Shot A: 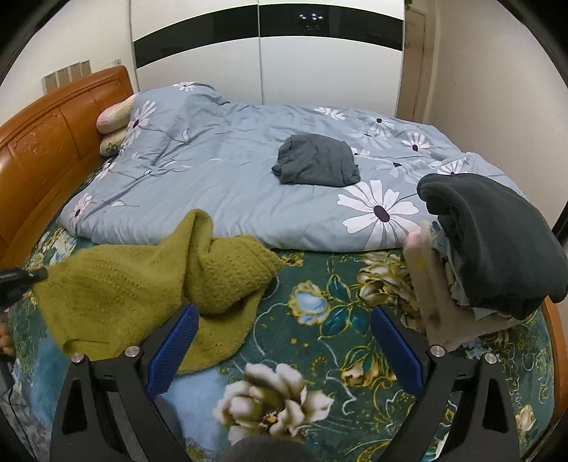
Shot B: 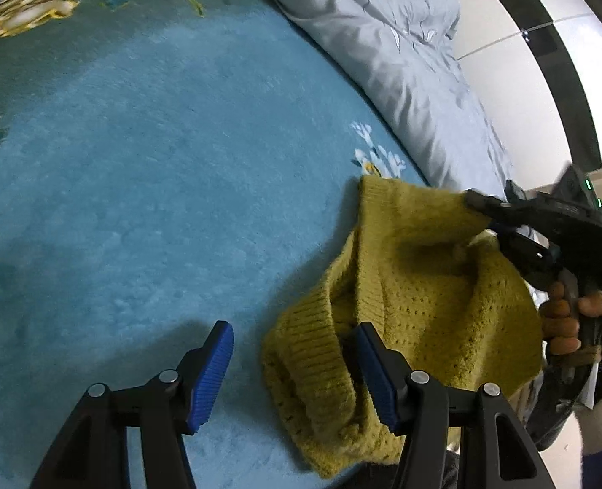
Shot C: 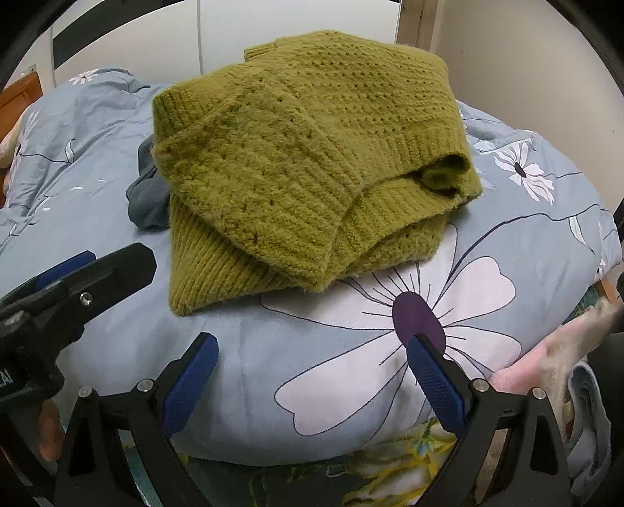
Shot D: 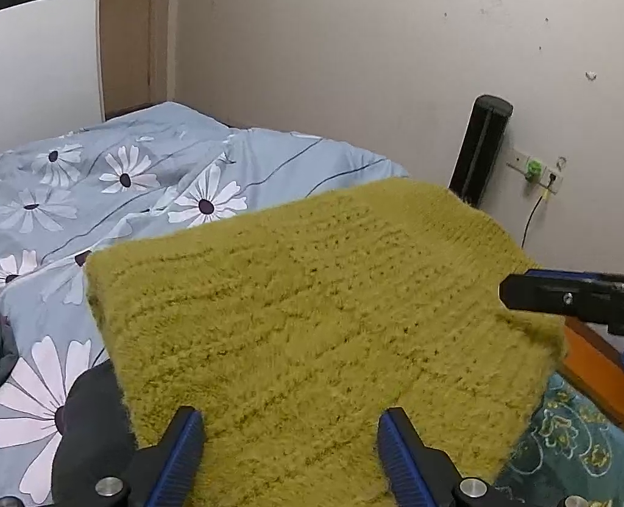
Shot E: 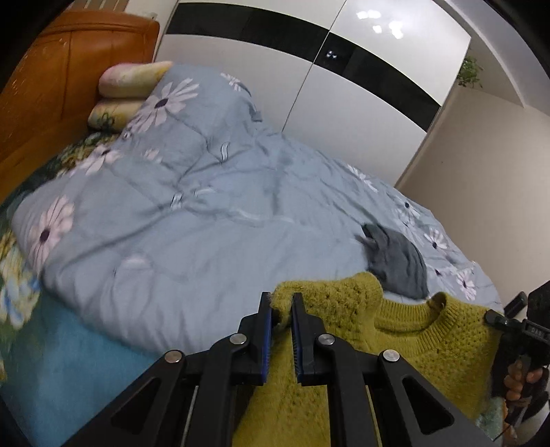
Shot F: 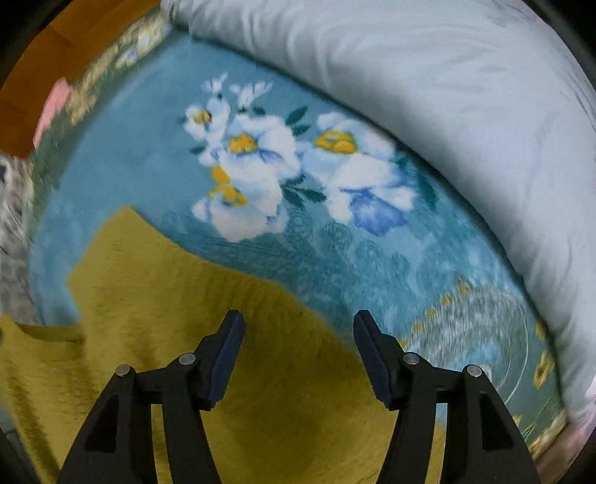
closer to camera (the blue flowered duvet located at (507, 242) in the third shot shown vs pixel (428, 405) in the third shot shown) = pixel (428, 405) in the third shot shown
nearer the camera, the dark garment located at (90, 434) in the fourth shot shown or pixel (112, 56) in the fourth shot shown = dark garment located at (90, 434) in the fourth shot shown
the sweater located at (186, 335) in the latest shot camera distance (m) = 0.14
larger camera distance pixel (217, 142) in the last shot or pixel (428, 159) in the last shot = pixel (217, 142) in the last shot
